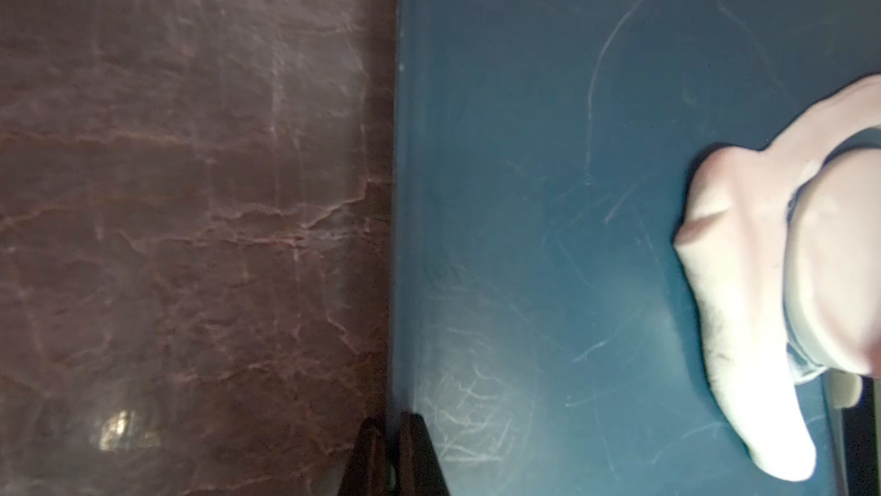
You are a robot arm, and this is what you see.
Operator: How far does the soft white irregular dough at (746, 184) sit to either side of the jaws? Round it.
Robot: right: 10 cm
Operator: In the camera on the hand, the soft white irregular dough at (746, 184) is how much up or down from the gripper center line? Round it.
Robot: up: 5 cm
Operator: After a 2 cm push forward along its pointing axis, is the end effector still shy of the soft white irregular dough at (746, 184)? True or false?
Robot: true
